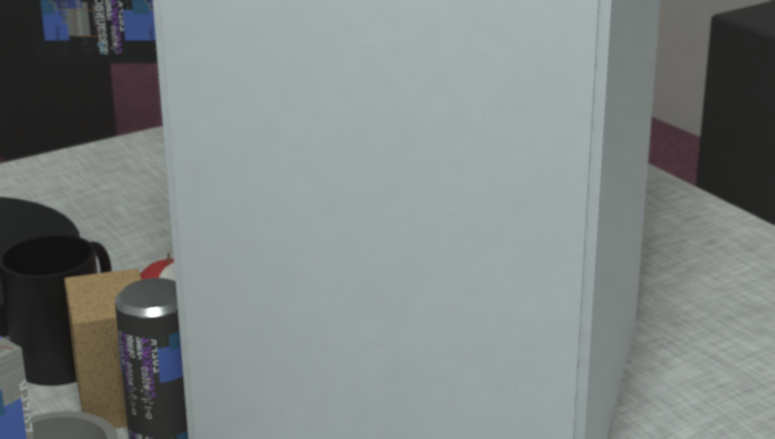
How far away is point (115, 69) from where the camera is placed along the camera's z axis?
4.372 metres

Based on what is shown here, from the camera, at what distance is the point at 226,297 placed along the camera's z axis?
96.1cm

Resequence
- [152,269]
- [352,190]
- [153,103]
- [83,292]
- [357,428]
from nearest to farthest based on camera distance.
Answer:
[352,190] → [357,428] → [83,292] → [152,269] → [153,103]

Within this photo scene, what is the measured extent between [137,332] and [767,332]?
1.785 feet

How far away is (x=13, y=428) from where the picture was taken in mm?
931

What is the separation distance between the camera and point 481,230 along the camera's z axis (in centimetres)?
88.7

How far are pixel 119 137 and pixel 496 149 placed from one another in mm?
852

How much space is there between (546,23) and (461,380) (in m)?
0.248

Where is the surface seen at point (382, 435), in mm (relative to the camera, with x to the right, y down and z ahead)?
(-3, 145, 974)

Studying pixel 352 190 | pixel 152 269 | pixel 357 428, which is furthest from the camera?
pixel 152 269

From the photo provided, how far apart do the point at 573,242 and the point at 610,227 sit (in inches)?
2.94

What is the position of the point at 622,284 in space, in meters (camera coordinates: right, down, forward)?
(0.175, 0.049, 1.078)

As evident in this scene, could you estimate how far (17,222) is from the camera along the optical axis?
4.504 ft

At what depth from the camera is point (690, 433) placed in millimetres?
1099

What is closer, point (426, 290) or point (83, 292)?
point (426, 290)

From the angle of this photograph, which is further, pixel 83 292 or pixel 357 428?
pixel 83 292

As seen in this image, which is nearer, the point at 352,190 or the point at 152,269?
the point at 352,190

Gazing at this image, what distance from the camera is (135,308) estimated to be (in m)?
1.006

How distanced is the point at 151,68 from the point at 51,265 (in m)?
3.246

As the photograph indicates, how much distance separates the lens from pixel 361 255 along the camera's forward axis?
918 mm

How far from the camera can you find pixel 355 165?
35.11 inches

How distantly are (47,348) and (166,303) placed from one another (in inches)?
7.31

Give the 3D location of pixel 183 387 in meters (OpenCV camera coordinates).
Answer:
(-0.146, 0.120, 1.038)
